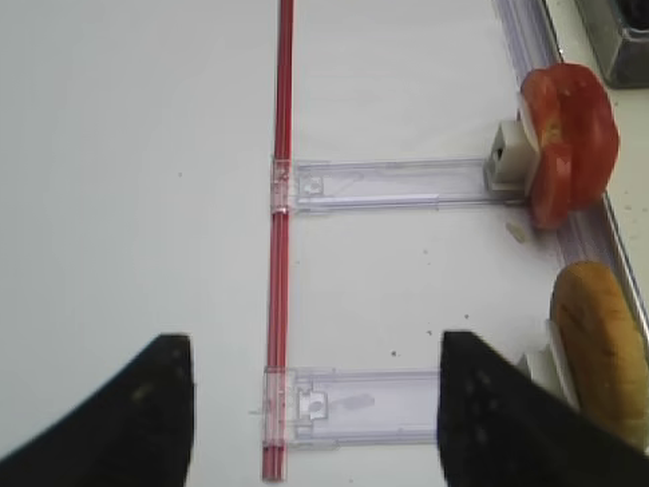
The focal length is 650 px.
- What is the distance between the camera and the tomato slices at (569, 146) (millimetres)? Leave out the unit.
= 344
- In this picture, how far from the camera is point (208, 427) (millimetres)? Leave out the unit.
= 331
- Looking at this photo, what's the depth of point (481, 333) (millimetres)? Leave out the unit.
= 352
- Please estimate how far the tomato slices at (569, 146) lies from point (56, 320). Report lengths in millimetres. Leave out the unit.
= 293
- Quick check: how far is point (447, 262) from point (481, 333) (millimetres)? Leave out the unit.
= 46
